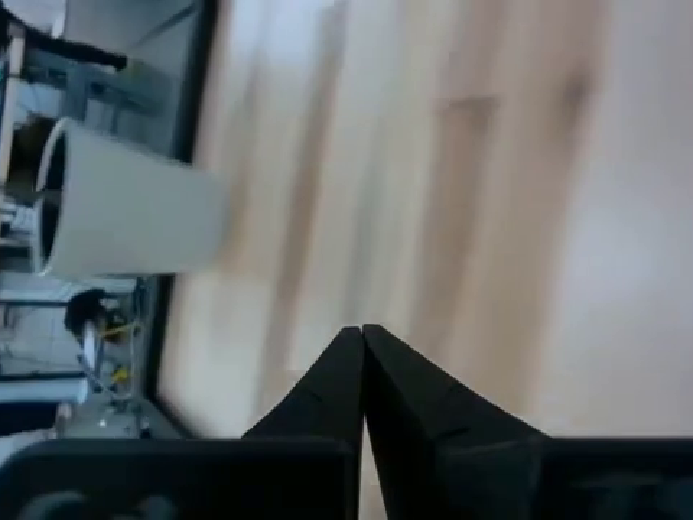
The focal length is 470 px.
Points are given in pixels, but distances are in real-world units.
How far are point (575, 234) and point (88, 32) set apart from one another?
542.4 centimetres

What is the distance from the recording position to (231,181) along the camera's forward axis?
429 millimetres

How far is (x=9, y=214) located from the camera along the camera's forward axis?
91.84 inches

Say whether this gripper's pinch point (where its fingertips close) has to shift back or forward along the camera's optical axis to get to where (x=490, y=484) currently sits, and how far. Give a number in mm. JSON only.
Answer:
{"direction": "back", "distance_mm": 65}

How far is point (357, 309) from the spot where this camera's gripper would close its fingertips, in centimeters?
18.3

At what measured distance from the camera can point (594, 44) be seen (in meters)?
0.21

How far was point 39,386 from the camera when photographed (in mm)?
3136

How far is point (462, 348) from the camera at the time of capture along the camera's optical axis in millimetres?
237

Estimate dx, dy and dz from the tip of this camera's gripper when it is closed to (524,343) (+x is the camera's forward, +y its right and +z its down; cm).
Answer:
(10.5, 7.7, 1.7)

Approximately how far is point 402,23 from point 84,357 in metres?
3.20

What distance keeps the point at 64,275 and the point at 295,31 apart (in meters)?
0.27

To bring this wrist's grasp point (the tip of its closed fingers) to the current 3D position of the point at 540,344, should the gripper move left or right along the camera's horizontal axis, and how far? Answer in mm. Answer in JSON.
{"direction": "right", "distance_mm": 82}

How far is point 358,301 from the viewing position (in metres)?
0.29

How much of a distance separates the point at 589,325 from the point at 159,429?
1.344 feet

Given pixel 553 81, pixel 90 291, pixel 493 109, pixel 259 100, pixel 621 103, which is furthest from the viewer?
pixel 90 291

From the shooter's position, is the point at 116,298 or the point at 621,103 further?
the point at 116,298

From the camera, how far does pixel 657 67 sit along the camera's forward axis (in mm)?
189

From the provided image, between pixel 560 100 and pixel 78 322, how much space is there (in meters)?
3.20

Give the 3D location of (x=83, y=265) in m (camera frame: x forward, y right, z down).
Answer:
(0.353, -0.208, 0.004)

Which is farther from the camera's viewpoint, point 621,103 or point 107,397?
point 107,397

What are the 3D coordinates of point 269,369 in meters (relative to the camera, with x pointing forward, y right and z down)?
(0.356, -0.060, 0.084)

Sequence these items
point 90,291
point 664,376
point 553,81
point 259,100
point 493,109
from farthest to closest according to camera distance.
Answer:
1. point 90,291
2. point 259,100
3. point 493,109
4. point 553,81
5. point 664,376

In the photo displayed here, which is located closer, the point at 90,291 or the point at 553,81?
the point at 553,81

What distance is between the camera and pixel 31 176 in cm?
244.5

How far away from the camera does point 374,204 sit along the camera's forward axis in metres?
0.29

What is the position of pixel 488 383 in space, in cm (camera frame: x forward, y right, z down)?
(22.4, 6.6, 5.8)

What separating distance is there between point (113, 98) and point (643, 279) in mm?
3388
